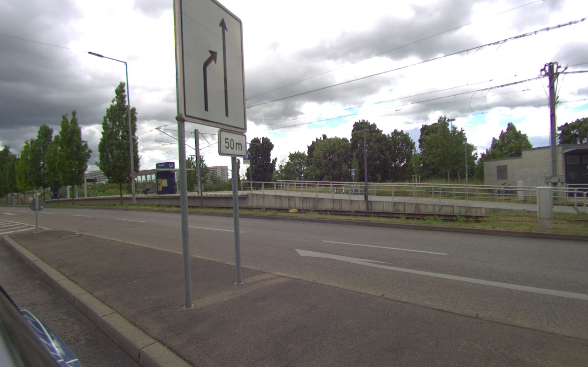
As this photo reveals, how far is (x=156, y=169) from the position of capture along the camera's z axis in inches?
1410

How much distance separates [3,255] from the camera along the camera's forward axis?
719 cm

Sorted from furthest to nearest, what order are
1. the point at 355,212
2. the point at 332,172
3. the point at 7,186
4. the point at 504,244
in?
the point at 7,186 > the point at 332,172 > the point at 355,212 > the point at 504,244

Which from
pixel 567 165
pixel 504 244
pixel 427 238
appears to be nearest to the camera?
pixel 504 244

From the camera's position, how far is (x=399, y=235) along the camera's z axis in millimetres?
8609

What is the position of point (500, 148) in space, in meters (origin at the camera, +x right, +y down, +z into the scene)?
(28.58, -4.42, 41.29)

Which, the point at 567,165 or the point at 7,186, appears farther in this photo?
the point at 7,186

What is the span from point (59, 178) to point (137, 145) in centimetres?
1531

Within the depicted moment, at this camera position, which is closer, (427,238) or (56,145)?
(427,238)

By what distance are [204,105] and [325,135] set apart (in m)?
48.7

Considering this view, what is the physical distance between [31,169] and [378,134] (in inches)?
1812

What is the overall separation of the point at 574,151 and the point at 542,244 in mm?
21651

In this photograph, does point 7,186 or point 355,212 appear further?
point 7,186

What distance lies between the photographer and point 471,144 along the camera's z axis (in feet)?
93.4

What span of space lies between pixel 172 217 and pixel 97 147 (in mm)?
14160

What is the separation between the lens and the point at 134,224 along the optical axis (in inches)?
513

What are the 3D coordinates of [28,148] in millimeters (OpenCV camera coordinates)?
(-36338, -4617, 42621)

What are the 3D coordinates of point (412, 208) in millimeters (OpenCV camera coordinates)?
(6636, 1354, 16473)

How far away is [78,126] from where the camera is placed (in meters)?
33.4

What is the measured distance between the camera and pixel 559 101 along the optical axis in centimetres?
1684

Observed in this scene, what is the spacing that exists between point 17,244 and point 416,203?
16.2 metres

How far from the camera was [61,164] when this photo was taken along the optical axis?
1243 inches

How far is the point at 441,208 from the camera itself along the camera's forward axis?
1560 cm
